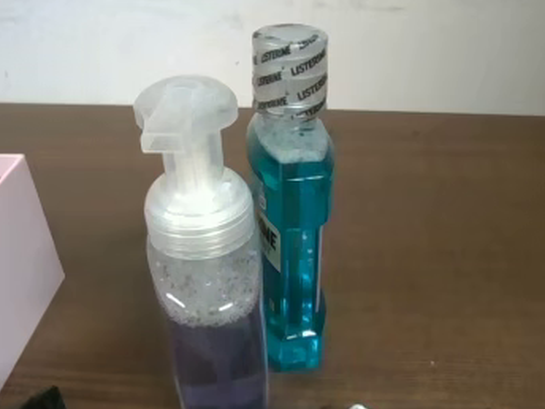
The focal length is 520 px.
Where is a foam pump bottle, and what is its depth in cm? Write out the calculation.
Pixel: (200, 219)
Endpoints: (150, 273), (258, 258)
Apparent size = √((258 - 150)² + (273 - 258)²) = 109 px
Actual size ≈ 4.1 cm
Depth = focal length · actual size / apparent size = 520 · 4.1 / 109 = 19.6 cm
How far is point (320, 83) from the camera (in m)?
0.213
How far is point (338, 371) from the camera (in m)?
0.288
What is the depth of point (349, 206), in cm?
42.9
